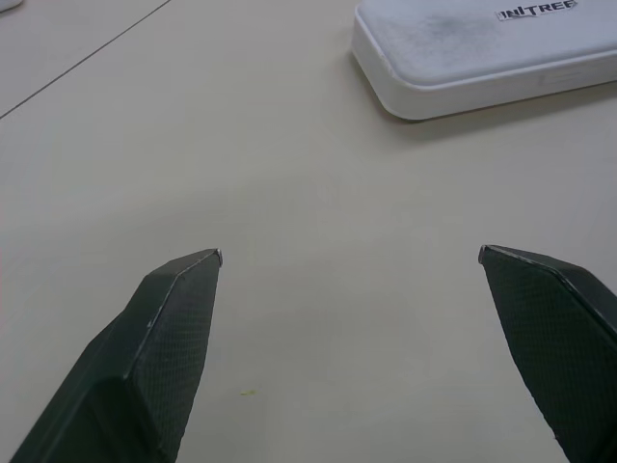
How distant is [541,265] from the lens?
0.08m

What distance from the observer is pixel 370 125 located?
0.693ft

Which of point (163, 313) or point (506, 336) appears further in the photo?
point (506, 336)

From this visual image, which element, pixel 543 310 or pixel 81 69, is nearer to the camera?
pixel 543 310

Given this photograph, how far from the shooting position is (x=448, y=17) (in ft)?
0.70

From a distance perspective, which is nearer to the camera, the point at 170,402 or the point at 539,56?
the point at 170,402

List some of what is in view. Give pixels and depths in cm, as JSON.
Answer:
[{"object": "box", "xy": [471, 49], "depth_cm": 20.1}]

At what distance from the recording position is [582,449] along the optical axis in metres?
0.06

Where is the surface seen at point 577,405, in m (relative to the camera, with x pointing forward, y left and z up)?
(0.065, -0.047, -0.030)

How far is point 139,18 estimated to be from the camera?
11.31 inches

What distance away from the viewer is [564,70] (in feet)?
0.67

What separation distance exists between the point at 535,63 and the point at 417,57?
0.06m

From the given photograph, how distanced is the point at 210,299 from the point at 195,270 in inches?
0.49

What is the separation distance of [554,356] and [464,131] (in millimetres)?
159

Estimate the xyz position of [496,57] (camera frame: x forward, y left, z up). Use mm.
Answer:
(200, -100, 94)

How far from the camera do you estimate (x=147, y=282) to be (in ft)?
0.24

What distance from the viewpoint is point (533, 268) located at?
3.06 inches

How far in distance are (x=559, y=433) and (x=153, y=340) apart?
0.246 ft
